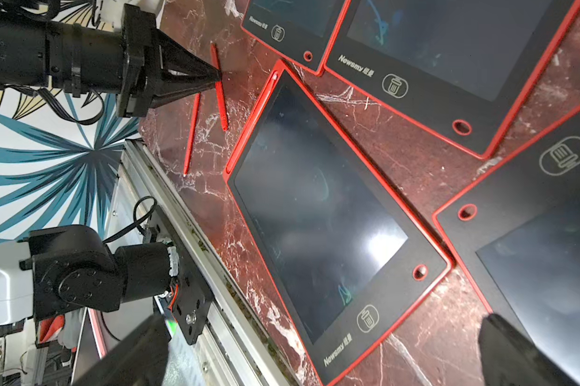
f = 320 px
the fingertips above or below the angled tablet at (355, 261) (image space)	Below.
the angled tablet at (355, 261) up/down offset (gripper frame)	Down: 8.1 centimeters.
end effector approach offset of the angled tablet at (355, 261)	10.8 centimeters.
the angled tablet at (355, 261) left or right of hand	Right.
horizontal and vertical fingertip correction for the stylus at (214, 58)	Left: 13.6 centimeters / up: 0.8 centimeters.
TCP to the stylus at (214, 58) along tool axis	33.7 centimeters.
